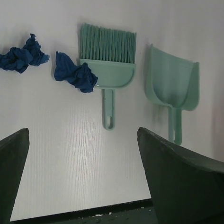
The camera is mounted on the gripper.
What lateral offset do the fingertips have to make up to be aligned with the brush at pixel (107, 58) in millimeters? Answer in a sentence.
Measured left/right from the fingertips, the brush at pixel (107, 58) sits 45 millimeters to the right.

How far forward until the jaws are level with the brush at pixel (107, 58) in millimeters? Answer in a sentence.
Depth-wise, along the approach, the brush at pixel (107, 58) lies in front of the fingers by 223 millimeters.

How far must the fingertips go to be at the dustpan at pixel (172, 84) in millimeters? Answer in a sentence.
The dustpan at pixel (172, 84) is located 343 millimeters from the end effector's fingertips.

